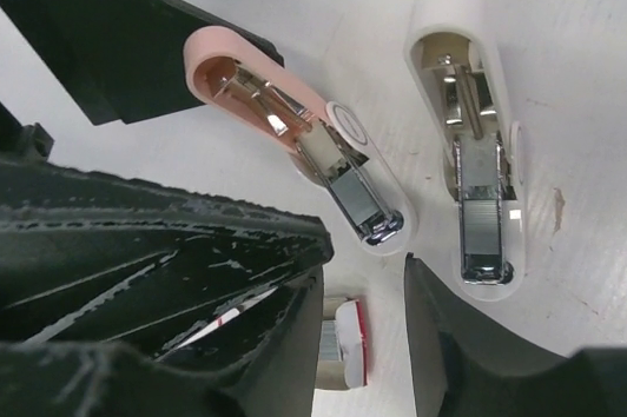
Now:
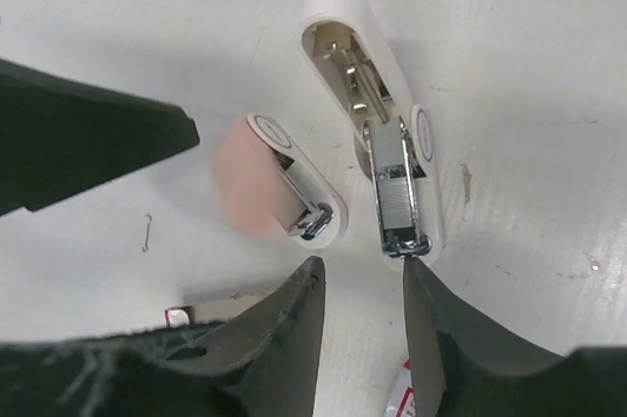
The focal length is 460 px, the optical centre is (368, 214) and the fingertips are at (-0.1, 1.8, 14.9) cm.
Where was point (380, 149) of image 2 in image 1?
[469, 165]
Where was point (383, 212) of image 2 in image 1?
[466, 235]
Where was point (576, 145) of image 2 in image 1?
out of view
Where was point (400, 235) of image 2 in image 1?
[481, 260]
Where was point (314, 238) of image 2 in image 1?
[379, 244]
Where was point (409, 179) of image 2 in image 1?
[499, 203]
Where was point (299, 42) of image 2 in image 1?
[408, 52]
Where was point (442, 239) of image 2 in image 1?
[525, 268]
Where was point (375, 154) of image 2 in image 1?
[463, 171]
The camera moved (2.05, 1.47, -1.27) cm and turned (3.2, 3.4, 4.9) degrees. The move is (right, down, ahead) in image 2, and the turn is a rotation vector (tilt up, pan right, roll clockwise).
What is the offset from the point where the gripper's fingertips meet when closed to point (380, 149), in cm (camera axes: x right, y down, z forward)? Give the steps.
Same point in image 1: (469, 165)
Lens distortion: small
Without the rotation = (469, 165) rotated by (-3.2, -3.4, -4.9) degrees = (437, 184)
Parallax in x = 437 - 380 = 57 px
Pixels from centre = 437 - 368 = 69 px
Depth = (focal length * move right - pixels from centre * move ahead) / parallax = (460 * 2.05 - 69 * (-1.27)) / 57 = (943 - (-87.63)) / 57 = 1030.63 / 57 = 18.1 cm
Right of the camera = (x - centre x) * depth / focal length = (380 - 368) * 18.1 / 460 = 0.5 cm
Down from the camera = (y - centre y) * depth / focal length = (149 - 214) * 18.1 / 460 = -2.6 cm
Offset = (right, down, depth) - fingertips = (0.5, -2.6, 18.1) - (-0.1, 1.8, 14.9) = (0.6, -4.4, 3.2) cm
If I closed now, would that point be between the fingertips? no
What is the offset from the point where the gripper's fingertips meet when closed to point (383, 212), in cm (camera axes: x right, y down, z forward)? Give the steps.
Same point in image 1: (466, 235)
Lens distortion: small
Without the rotation = (466, 235) rotated by (-3.2, -3.4, -4.9) degrees = (441, 253)
Parallax in x = 441 - 383 = 58 px
Pixels from centre = 441 - 368 = 73 px
Depth = (focal length * move right - pixels from centre * move ahead) / parallax = (460 * 2.05 - 73 * (-1.27)) / 58 = (943 - (-92.71)) / 58 = 1035.71 / 58 = 17.9 cm
Right of the camera = (x - centre x) * depth / focal length = (383 - 368) * 17.9 / 460 = 0.6 cm
Down from the camera = (y - centre y) * depth / focal length = (212 - 214) * 17.9 / 460 = -0.1 cm
Offset = (right, down, depth) - fingertips = (0.6, -0.1, 17.9) - (-0.1, 1.8, 14.9) = (0.7, -1.9, 3.0) cm
If I closed now, would that point be between the fingertips? no
